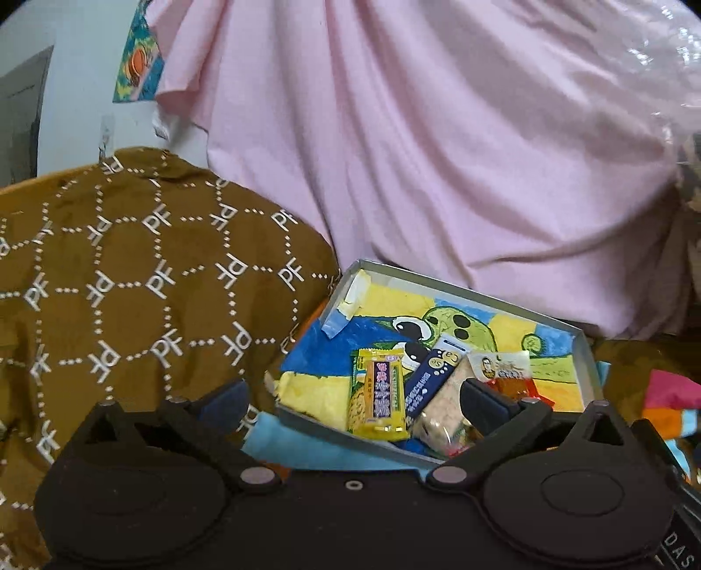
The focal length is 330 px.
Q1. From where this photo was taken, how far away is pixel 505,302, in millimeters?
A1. approximately 419 mm

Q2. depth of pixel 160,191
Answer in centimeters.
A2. approximately 31.1 cm

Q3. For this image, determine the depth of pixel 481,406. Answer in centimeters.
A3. approximately 11.4 cm

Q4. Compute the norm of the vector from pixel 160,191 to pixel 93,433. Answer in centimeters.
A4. approximately 32.8 cm

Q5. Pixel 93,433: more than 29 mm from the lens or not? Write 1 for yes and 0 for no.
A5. 1

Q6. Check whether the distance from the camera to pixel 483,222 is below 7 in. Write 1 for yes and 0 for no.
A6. 0

